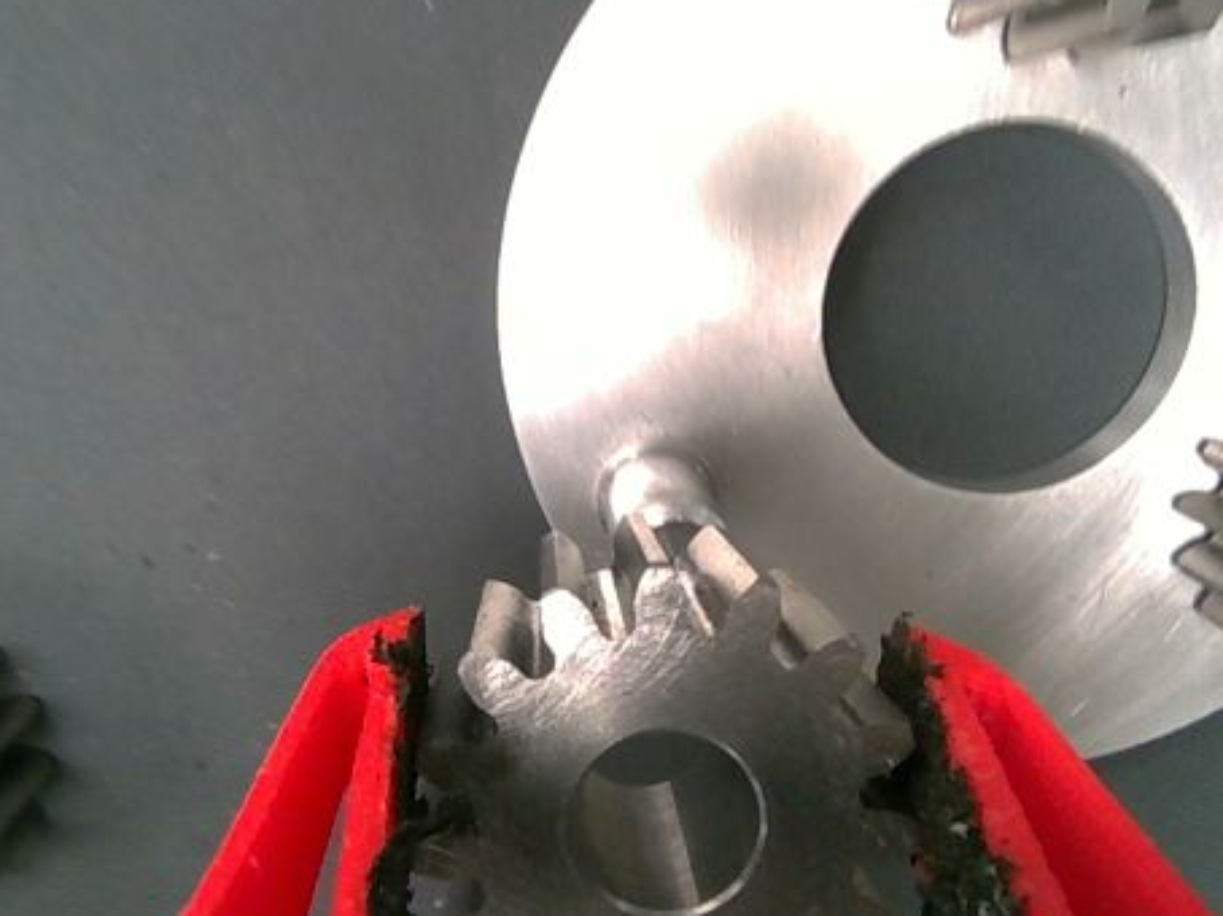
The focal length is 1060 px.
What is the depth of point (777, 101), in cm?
13.5
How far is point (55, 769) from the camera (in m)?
0.162
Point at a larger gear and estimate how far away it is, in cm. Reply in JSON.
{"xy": [672, 844], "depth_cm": 8.7}
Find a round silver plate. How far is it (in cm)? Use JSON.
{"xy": [761, 68], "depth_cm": 13.4}
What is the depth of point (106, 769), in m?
0.163
